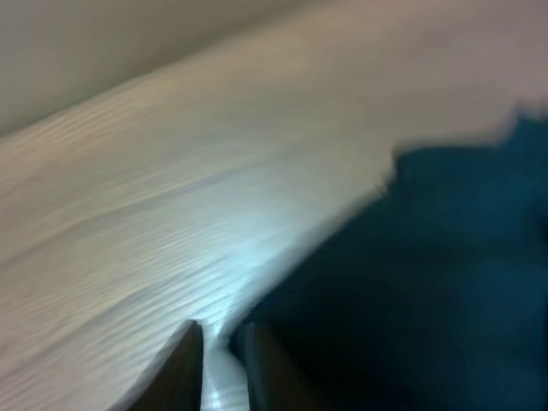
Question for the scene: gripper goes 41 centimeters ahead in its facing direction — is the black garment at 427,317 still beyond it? no
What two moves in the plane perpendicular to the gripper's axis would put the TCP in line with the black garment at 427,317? right by 18.7 centimeters; down by 16.4 centimeters
